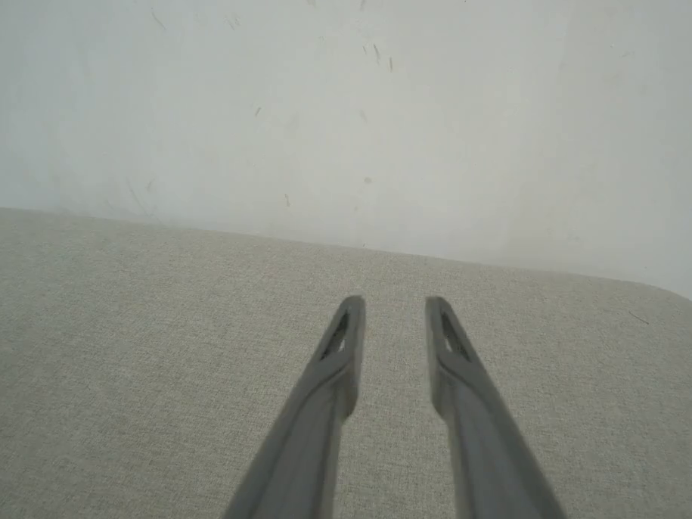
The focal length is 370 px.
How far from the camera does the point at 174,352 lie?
11.97 inches

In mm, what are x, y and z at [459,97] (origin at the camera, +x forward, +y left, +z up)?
(450, -141, 201)

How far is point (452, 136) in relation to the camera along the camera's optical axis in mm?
479

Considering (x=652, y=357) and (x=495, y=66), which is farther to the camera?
(x=495, y=66)

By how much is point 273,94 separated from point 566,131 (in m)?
0.383

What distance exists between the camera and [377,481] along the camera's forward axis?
0.721 feet

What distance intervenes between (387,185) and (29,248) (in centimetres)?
42.7

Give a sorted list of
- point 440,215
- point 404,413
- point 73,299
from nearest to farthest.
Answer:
point 404,413 < point 73,299 < point 440,215

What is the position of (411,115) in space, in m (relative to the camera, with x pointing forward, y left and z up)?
(0.476, -0.084, 0.187)

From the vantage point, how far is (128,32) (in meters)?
0.507

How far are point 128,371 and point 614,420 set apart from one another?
356 mm

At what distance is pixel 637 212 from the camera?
18.50 inches

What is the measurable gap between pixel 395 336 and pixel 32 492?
24.6cm

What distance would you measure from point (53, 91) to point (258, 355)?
55.6cm

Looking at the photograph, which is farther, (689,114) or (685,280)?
(685,280)

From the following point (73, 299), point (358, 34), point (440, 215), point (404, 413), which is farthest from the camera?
point (440, 215)

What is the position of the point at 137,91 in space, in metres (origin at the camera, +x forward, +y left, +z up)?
(0.551, 0.287, 0.233)

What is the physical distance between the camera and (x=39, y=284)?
38.1 cm

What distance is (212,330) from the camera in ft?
1.064

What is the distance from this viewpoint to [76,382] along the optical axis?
0.281 meters

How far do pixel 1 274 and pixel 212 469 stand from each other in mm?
325

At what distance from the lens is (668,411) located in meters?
0.251

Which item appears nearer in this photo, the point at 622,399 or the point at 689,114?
the point at 622,399
